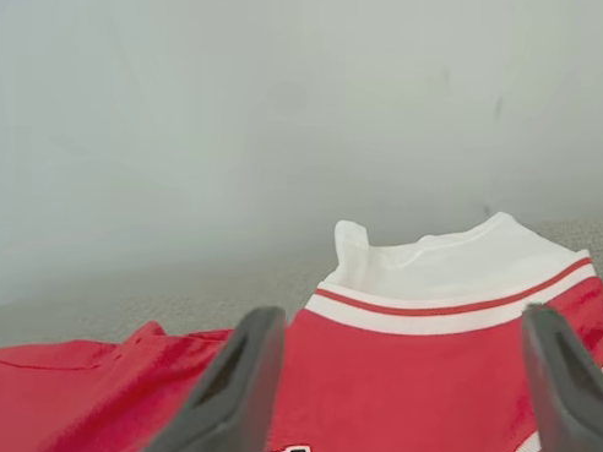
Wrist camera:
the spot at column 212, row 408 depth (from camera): 8.5 cm
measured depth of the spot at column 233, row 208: 56.5 cm
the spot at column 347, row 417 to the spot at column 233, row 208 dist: 33.0 cm
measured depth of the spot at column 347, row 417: 25.9 cm
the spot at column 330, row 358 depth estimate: 28.6 cm
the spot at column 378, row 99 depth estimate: 44.8 cm
